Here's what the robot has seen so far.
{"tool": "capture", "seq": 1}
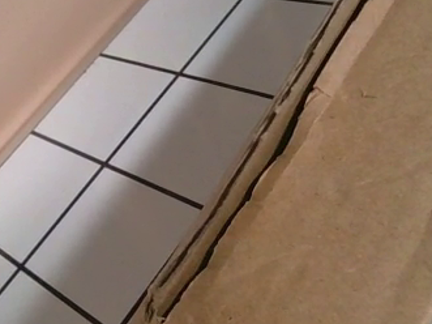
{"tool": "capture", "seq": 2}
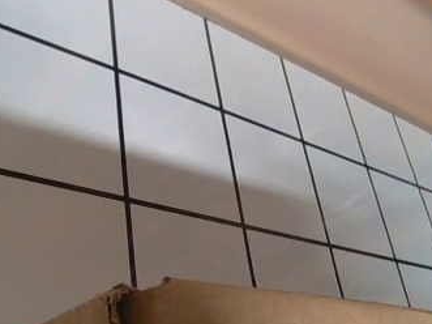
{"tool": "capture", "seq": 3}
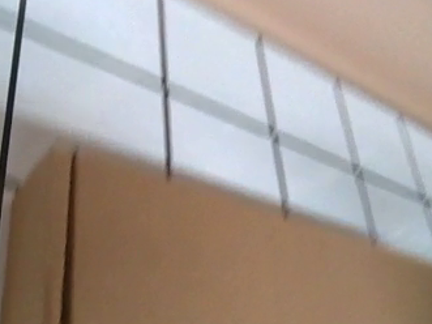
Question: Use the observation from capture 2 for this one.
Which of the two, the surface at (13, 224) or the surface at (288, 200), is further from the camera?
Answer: The surface at (288, 200), I'd say.

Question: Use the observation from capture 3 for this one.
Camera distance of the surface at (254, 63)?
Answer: It's roughly 429 mm from the lens.

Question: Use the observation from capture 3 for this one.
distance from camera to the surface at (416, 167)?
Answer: The depth is 538 mm.

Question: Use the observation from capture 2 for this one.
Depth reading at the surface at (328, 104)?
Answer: It's about 556 mm away.

